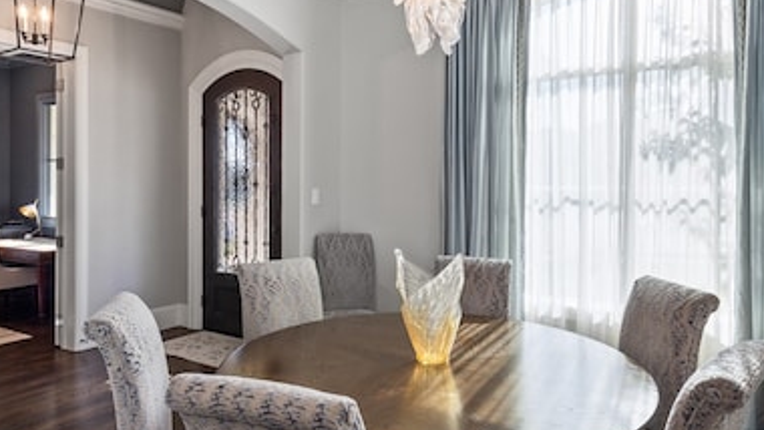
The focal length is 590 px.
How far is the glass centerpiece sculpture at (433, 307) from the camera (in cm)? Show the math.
Opposite edges: (396, 249), (444, 365)
Actual size ≈ 41.9 cm
Size in the image = √((444 - 396)² + (365 - 249)²) = 126 px
Depth = focal length × actual size / size in the image = 590 × 41.9 / 126 = 196.2 cm
